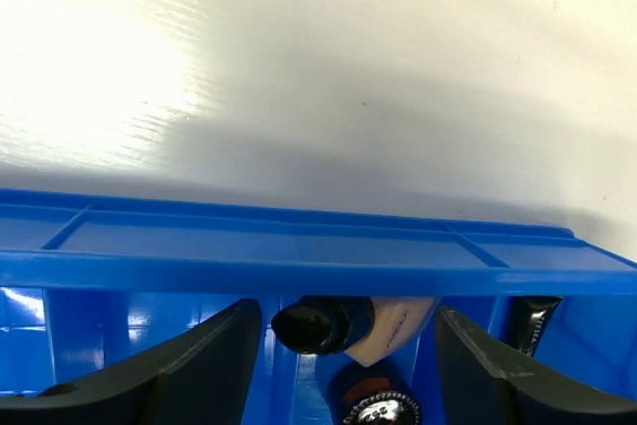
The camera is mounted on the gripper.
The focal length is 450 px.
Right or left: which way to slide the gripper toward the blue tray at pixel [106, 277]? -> Looks like left.
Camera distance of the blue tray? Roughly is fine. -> Somewhere near 5 inches.
